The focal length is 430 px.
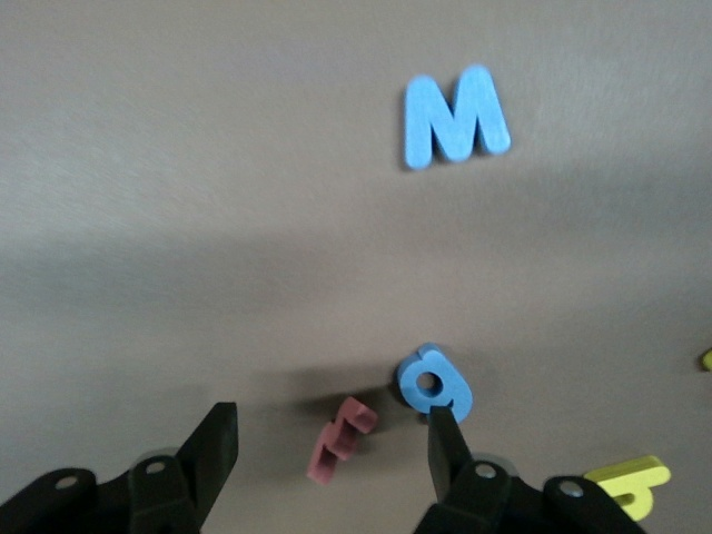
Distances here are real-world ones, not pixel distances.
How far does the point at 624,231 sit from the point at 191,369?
0.184 meters

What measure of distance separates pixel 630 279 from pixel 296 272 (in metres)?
0.134

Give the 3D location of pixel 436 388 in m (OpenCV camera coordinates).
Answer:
(0.032, 0.048, 0.176)

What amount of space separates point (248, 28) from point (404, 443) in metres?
0.176

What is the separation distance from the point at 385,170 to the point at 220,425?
0.352ft

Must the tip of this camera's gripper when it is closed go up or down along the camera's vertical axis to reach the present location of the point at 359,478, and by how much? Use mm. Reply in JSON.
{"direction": "down", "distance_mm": 28}

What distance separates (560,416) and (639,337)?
4.6 cm

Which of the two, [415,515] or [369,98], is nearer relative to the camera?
[369,98]

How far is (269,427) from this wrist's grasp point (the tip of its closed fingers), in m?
0.034

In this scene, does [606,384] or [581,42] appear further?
[606,384]

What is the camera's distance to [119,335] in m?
0.176

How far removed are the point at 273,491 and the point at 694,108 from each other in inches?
9.04

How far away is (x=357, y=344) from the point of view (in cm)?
17.7

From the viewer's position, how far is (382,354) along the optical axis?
0.178 meters

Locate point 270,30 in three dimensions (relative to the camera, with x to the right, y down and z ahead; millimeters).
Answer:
(-32, -88, 156)

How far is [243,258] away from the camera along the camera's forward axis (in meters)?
0.171

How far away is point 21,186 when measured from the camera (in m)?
0.165

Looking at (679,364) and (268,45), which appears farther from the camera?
(679,364)

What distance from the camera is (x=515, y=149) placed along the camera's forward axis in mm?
164

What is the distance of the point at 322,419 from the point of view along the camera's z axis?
183 millimetres

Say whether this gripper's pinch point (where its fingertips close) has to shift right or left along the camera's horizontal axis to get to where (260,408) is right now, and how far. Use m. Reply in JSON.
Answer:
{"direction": "left", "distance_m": 0.031}

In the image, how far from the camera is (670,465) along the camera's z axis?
18.7 centimetres

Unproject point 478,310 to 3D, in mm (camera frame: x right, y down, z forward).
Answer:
(48, 16, 175)

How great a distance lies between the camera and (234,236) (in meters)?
0.169

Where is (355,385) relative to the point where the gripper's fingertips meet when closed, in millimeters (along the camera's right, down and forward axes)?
(9, -15, 16)
